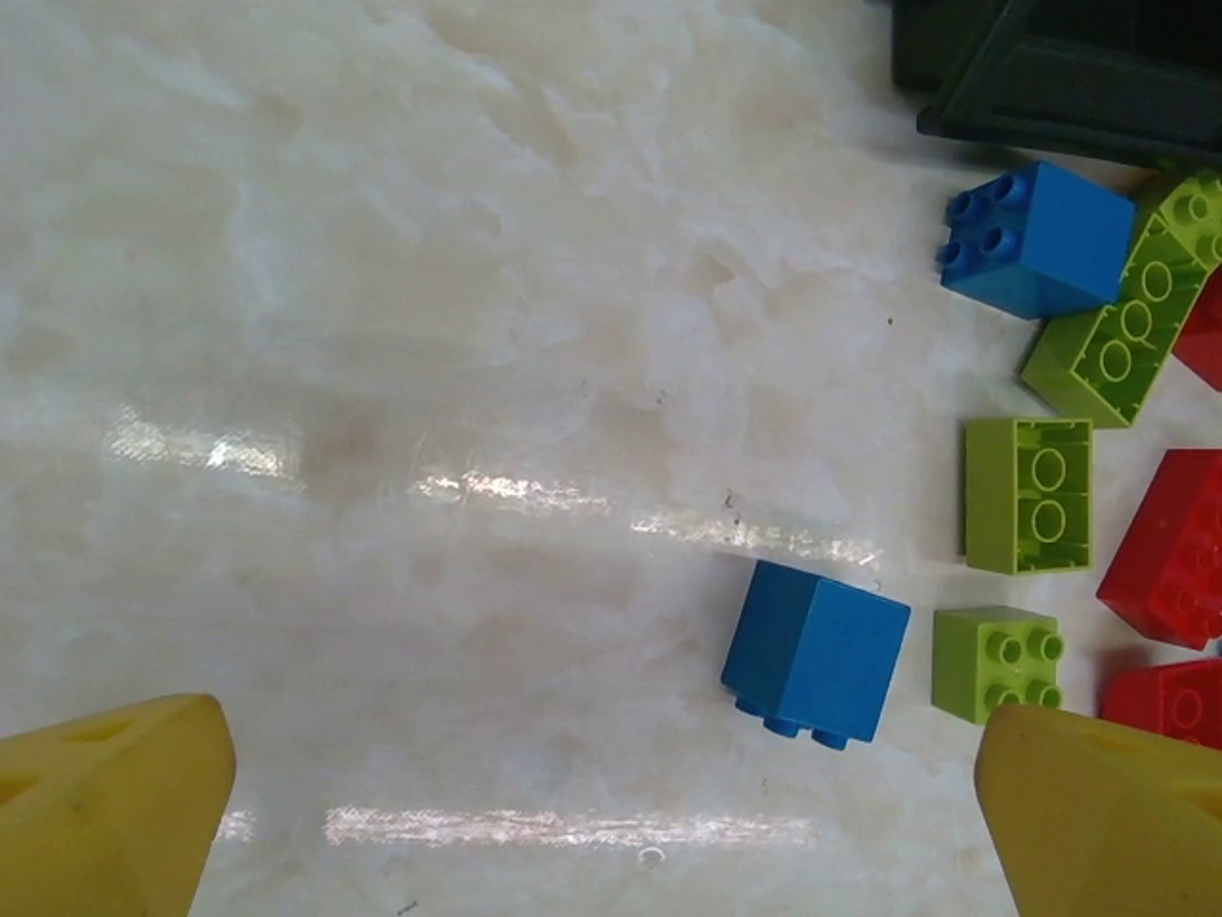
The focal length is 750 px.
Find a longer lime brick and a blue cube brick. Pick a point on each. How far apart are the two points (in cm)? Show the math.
Longer lime brick: at (1028, 463), depth ≈ 22.8 cm
Blue cube brick: at (816, 640), depth ≈ 19.6 cm
Offset in the image plane ≈ 8.8 cm
Depth offset = 22.8 - 19.6 = 3.2 cm
Distance = √(offset in the image plane² + depth offset²) = √(8.8² + 3.2²) = 9.4 cm
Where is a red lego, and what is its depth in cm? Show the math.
Location: (1159, 583)
Edge pixels: (1158, 470), (1158, 639)
Size in the image = 639 - 470 = 169 px
True size ≈ 6.0 cm
Depth = focal length × true size / size in the image = 750 × 6.0 / 169 = 26.6 cm
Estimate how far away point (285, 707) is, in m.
0.19
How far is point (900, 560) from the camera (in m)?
0.24
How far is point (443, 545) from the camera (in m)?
0.20
